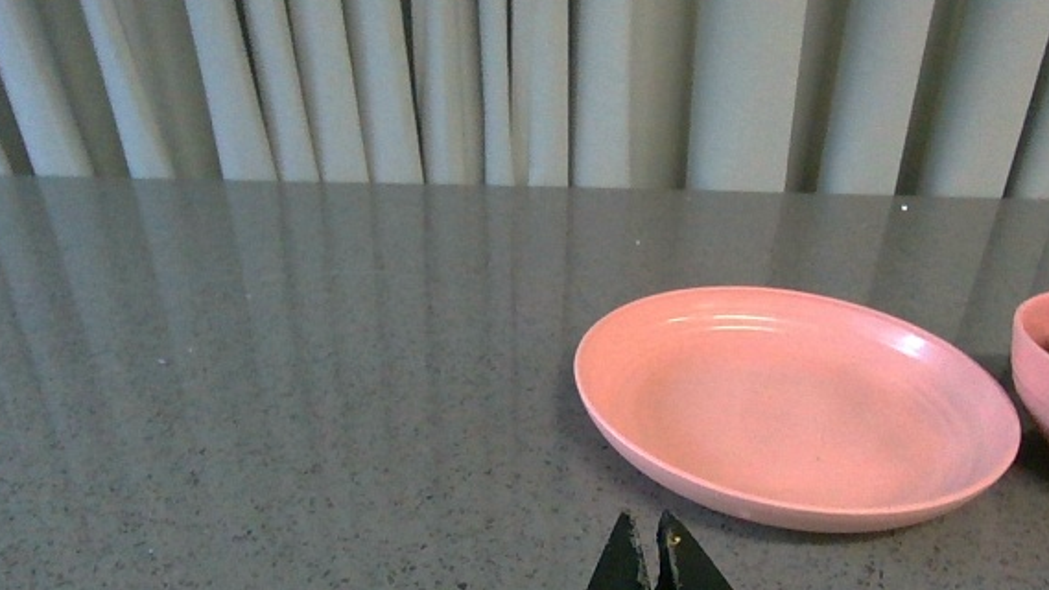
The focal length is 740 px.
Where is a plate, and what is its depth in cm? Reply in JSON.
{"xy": [789, 410], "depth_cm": 35.3}
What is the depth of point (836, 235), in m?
0.613
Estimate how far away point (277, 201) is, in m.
0.661
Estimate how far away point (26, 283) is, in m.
0.493
